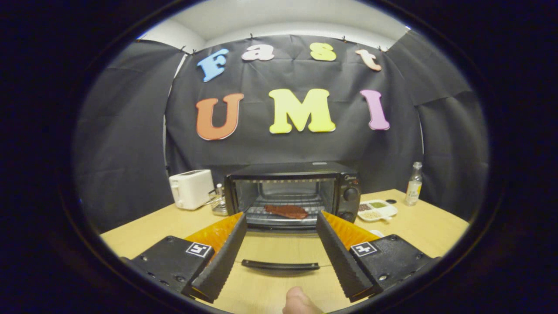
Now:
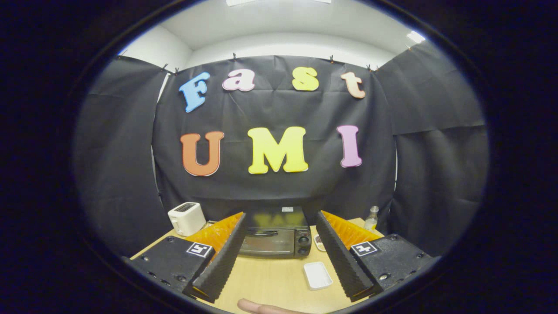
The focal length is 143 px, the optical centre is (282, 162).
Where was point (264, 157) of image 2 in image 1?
[287, 116]
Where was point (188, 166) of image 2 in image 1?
[202, 131]
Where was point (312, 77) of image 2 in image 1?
[329, 51]
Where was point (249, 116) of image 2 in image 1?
[269, 80]
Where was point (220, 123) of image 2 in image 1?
[240, 87]
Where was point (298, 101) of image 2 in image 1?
[318, 69]
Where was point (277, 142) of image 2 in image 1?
[300, 101]
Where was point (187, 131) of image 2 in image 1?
[204, 97]
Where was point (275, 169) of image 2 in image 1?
[300, 128]
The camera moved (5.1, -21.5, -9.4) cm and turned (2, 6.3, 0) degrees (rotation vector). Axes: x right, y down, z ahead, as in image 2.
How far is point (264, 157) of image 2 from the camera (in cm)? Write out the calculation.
In image 1: (287, 116)
Lens distortion: too large to triangulate
Estimated depth ≈ 81.8 cm
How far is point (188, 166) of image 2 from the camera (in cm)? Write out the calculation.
In image 1: (202, 131)
Lens distortion: too large to triangulate
Estimated depth ≈ 77.3 cm
